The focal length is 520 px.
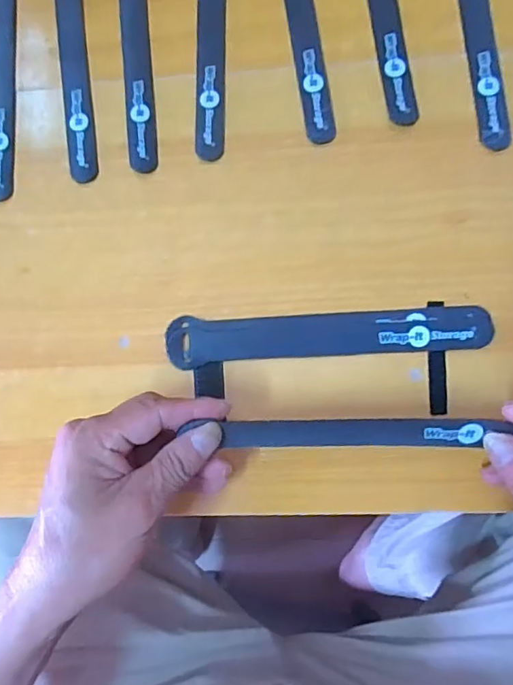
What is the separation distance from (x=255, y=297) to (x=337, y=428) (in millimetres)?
107

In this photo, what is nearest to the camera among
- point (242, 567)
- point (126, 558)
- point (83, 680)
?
point (126, 558)

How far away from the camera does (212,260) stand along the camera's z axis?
361mm

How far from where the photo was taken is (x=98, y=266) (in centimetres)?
36.1

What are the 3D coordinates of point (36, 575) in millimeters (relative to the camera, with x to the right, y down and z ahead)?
(-105, 111, 231)

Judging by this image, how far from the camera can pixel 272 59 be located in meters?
0.39

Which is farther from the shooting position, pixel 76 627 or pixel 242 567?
pixel 242 567

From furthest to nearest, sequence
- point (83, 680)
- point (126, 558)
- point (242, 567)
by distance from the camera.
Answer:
point (242, 567) → point (83, 680) → point (126, 558)

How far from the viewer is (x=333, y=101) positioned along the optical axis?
382mm

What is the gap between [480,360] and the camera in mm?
340

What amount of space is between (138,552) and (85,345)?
0.512 ft

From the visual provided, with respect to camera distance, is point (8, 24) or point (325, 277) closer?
point (325, 277)

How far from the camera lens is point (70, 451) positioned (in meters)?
0.25

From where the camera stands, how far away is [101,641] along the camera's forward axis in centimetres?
35.2

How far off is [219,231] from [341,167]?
91 millimetres

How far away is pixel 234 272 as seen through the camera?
0.36 meters

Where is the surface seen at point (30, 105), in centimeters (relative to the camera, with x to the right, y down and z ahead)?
(-15.9, -16.4, 38.4)

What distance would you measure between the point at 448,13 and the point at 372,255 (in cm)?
17.2

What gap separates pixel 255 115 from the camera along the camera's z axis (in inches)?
14.98

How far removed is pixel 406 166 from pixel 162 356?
0.665ft

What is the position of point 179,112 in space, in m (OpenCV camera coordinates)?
(-0.054, -0.154, 0.380)

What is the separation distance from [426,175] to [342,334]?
0.12m

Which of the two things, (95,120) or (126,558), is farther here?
(95,120)
